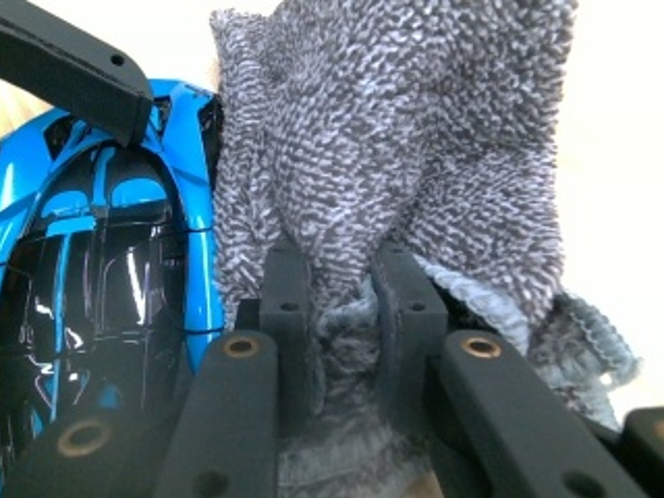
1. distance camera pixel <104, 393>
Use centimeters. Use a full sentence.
Pixel <104, 393> appears at a camera distance of 8.3 cm.
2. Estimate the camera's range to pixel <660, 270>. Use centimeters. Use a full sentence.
From the lens, pixel <660, 270> is about 11.9 cm away.
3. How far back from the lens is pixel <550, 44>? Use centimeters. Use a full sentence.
Along the camera's viewing axis, pixel <550, 44> is 7.9 cm out.
